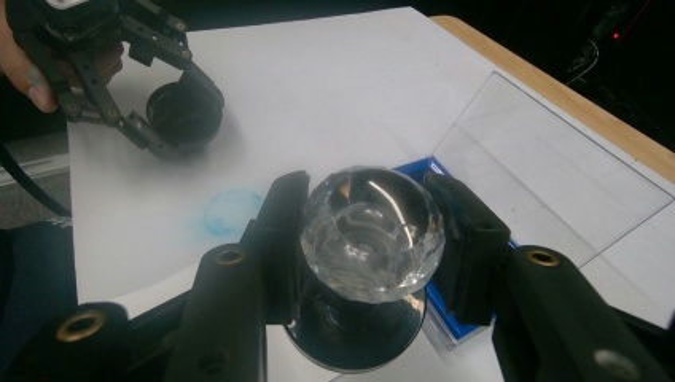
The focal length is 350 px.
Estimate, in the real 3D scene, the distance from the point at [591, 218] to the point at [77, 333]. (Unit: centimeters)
Around 27.0 cm, point to point.

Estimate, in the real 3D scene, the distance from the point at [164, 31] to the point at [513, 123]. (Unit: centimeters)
Around 27.5 cm, point to point.

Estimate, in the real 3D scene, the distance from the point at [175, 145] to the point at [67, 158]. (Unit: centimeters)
Around 107.5 cm, point to point.

